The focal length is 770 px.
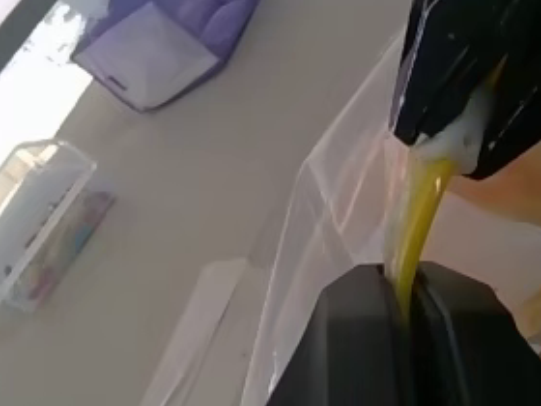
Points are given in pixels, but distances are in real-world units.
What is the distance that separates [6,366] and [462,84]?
0.408 meters

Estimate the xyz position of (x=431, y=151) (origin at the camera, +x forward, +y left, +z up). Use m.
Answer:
(0.093, -0.020, 0.006)

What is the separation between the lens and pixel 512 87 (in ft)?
0.293

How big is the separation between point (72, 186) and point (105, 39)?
9.8cm

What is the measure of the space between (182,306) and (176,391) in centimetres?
4.8

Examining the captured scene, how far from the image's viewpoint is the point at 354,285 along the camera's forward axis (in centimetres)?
8.9

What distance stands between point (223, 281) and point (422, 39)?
235 mm

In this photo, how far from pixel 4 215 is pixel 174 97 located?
0.134m

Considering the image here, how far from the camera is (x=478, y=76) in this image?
0.287 ft

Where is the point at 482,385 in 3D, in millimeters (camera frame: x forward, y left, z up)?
(68, -19, -17)

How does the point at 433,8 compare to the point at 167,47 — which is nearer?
the point at 433,8

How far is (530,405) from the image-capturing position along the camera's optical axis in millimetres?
67

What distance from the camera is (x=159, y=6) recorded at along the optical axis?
46.2 centimetres

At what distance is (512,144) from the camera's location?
0.094 metres

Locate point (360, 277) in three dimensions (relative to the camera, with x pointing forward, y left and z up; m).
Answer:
(0.092, -0.011, -0.009)

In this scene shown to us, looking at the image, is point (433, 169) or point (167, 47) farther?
point (167, 47)

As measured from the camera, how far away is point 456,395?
68 mm

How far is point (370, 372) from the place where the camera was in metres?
0.071

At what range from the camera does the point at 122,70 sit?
20.10 inches

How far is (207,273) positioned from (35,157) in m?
0.246
